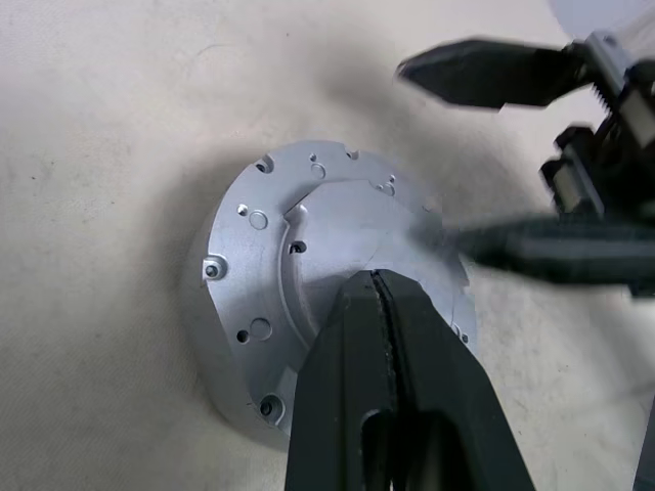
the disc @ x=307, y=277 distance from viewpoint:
10.5 cm.
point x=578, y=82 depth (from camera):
15.9 cm.
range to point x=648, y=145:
12.6 cm.
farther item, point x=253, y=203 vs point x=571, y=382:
Point x=571, y=382.
